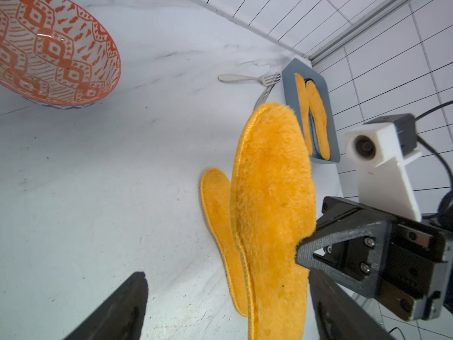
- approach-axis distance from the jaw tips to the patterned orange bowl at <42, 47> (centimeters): 19.3
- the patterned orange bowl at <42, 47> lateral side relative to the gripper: left
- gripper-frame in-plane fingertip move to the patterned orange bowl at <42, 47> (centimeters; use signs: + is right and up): [-20.6, 10.5]
